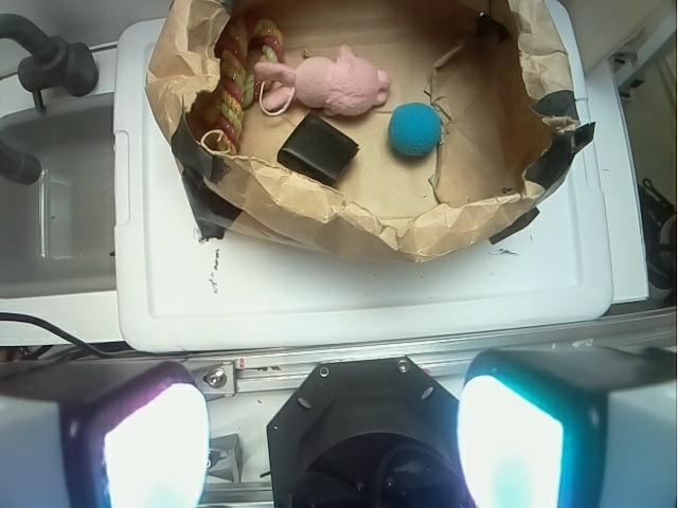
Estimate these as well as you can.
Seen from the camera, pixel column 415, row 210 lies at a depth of 28.1 cm.
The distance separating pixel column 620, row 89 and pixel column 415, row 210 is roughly 22.5 cm.
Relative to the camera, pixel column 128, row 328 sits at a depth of 27.8 cm.
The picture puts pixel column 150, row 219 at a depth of 28.4 cm.
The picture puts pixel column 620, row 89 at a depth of 28.5 cm.
